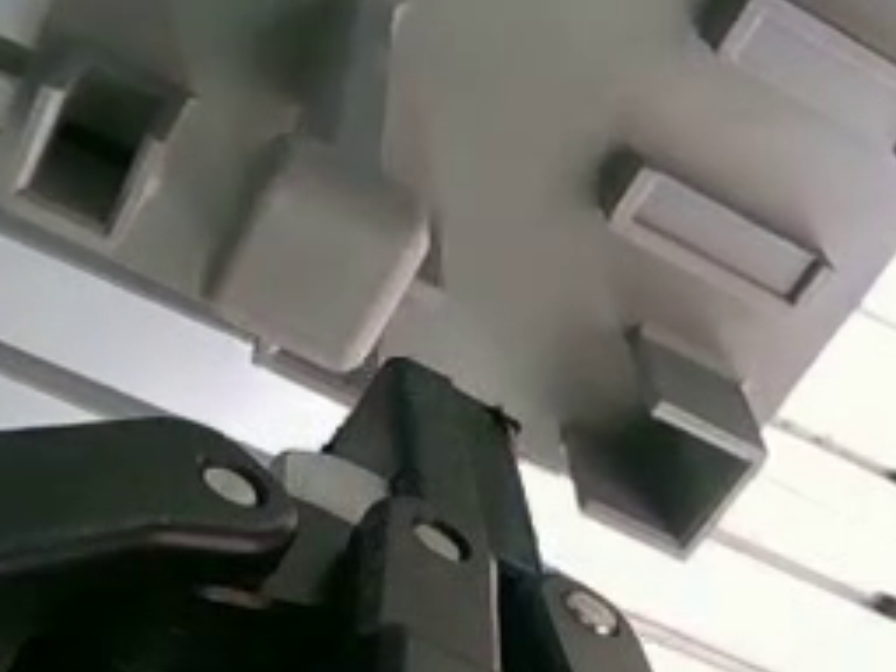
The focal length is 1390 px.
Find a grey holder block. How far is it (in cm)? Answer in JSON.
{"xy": [659, 474], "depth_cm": 37.6}
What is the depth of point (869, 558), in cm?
41.4
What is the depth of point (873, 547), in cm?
41.2
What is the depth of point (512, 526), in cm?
14.2
